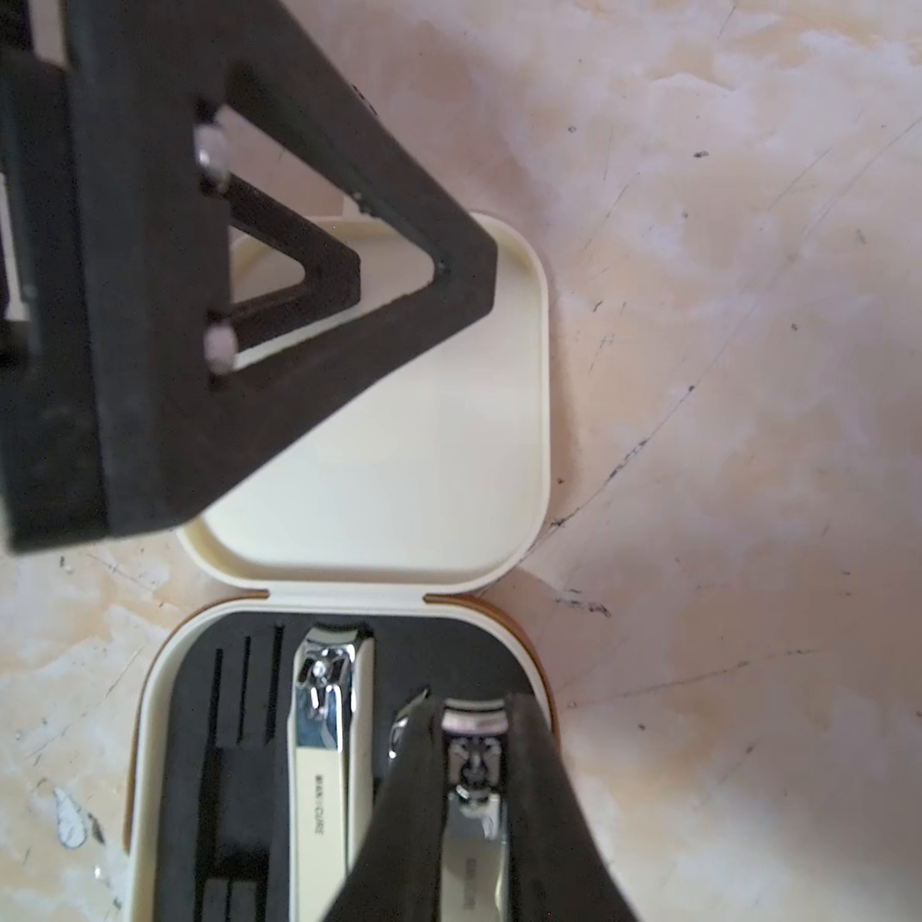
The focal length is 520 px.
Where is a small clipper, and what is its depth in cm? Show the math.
Location: (329, 727)
Edges: (290, 774), (372, 774)
Apparent size = 372 - 290 = 82 px
Real size ~ 2.0 cm
Distance from the camera = focal length * real size / apparent size = 520 * 2.0 / 82 = 12.7 cm
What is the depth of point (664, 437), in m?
0.155
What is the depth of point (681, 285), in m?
0.162
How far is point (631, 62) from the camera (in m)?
0.176
